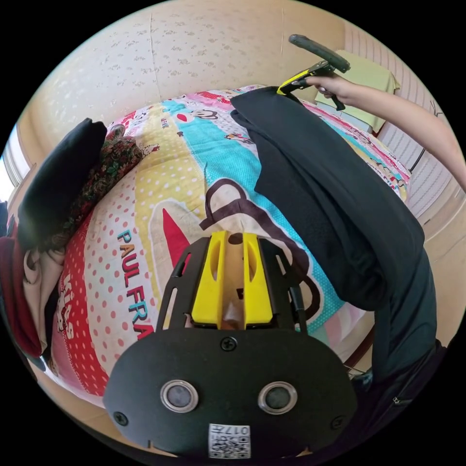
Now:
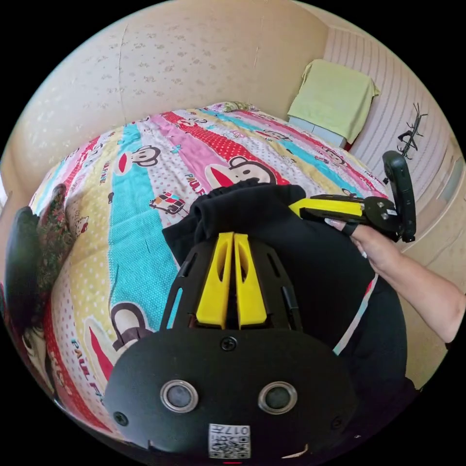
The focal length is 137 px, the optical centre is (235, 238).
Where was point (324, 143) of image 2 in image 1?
[352, 126]
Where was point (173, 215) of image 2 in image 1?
[249, 144]
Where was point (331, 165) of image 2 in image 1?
[359, 141]
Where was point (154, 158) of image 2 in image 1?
[214, 115]
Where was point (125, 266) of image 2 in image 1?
[214, 162]
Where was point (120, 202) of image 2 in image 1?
[192, 135]
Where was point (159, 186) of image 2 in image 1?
[228, 129]
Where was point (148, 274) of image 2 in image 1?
[241, 167]
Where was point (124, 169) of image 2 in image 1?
[186, 120]
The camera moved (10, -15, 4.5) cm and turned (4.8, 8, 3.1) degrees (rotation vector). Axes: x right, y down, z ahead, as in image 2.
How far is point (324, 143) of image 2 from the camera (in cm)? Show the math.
Match in image 1: (352, 126)
Lens distortion: too large to triangulate
Depth ≈ 65.0 cm
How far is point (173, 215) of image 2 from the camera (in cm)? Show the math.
Match in image 1: (249, 144)
Lens distortion: too large to triangulate
Depth ≈ 24.0 cm
